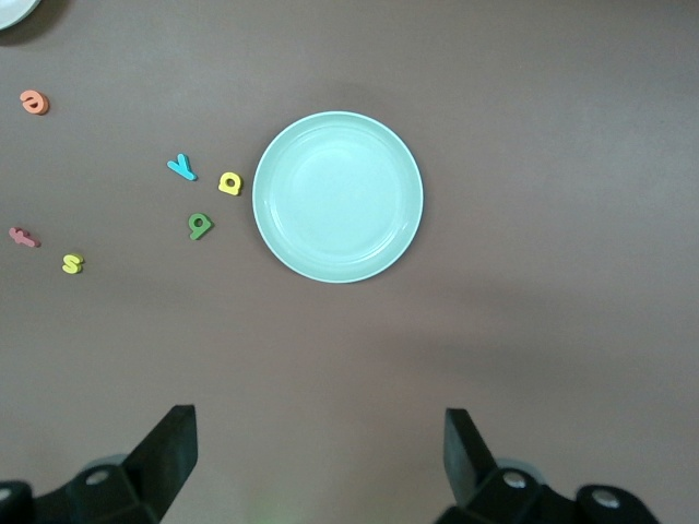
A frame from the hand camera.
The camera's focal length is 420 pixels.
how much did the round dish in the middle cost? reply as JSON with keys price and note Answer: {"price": null, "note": "can't tell the price from a photo"}
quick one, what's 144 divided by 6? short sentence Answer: 144 divided by 6 is 24.
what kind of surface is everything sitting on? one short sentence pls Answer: It's a plain, smooth grey-brown surface.
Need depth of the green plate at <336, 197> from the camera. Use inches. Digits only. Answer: 20.2
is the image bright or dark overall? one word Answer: Bright
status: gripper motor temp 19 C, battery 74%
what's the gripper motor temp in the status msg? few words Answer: 19 C
